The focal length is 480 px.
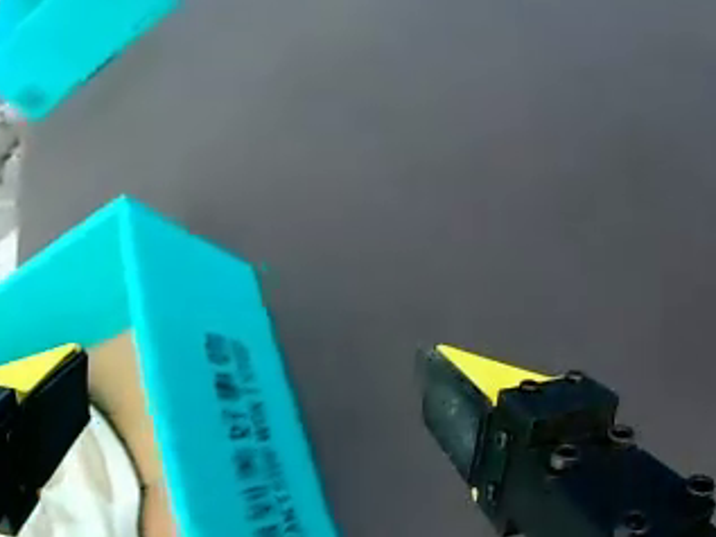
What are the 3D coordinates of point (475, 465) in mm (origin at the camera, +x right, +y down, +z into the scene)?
(26, 42, 94)

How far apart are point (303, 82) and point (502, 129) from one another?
191 millimetres

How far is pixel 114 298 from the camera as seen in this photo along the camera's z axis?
34.2 centimetres

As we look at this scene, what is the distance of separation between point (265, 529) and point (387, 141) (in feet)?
0.937

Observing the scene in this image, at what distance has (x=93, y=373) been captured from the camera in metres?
0.397

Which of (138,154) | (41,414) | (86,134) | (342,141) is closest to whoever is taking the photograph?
(41,414)

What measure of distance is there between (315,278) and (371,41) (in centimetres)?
22.1

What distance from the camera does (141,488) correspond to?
34.4cm

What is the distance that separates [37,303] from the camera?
1.004ft

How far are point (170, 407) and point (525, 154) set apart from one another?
0.277 m

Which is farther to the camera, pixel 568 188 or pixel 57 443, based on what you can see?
pixel 568 188

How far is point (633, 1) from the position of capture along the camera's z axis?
1.029 ft

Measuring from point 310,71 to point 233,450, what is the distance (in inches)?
13.14

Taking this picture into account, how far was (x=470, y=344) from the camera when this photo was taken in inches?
11.94

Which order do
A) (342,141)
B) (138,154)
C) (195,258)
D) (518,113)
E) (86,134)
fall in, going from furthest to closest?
(86,134) → (138,154) → (342,141) → (518,113) → (195,258)

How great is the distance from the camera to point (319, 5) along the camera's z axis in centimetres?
43.8

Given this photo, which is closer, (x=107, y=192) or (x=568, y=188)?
(x=568, y=188)

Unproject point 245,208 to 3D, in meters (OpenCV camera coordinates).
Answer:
(-0.096, -0.050, 0.396)

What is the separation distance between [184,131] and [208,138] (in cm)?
3.9

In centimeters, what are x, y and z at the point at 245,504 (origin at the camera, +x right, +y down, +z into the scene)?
(-5.1, 12.5, 22.3)

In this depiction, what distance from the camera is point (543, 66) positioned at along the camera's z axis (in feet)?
1.091

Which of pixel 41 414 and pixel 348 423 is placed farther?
pixel 348 423

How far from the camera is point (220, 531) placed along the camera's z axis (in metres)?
0.196
